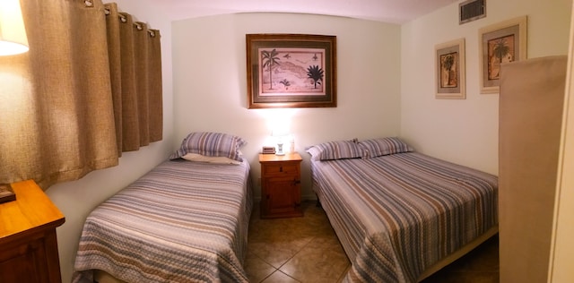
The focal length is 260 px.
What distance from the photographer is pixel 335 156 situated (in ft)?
9.46

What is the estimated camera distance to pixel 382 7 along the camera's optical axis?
2.72 m

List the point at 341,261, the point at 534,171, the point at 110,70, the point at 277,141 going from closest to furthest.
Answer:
the point at 534,171, the point at 110,70, the point at 341,261, the point at 277,141

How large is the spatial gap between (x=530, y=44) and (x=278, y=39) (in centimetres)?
221

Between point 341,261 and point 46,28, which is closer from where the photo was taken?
point 46,28

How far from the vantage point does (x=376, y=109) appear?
11.0ft

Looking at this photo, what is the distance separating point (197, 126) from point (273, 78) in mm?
1055

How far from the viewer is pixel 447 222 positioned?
1621 mm

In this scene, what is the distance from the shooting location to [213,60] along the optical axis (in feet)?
9.84

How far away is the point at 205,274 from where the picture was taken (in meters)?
1.15

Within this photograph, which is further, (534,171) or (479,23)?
(479,23)

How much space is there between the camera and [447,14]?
2629 mm

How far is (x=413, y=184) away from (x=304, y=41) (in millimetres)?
1967

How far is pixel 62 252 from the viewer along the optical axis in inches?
58.4

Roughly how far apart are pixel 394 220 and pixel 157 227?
4.15 feet

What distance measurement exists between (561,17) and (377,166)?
1.65m

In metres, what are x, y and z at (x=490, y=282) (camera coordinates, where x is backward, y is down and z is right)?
(-1.75, 0.94, 1.36)

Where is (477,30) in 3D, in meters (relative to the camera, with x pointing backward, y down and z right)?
(-2.32, -0.99, 1.69)

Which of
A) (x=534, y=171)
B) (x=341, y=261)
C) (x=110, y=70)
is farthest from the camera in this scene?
(x=341, y=261)

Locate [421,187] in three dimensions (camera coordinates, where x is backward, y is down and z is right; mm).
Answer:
(-1935, 341, 997)

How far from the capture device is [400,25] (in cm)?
331

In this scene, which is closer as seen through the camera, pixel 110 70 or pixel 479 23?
pixel 110 70

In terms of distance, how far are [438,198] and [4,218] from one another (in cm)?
207
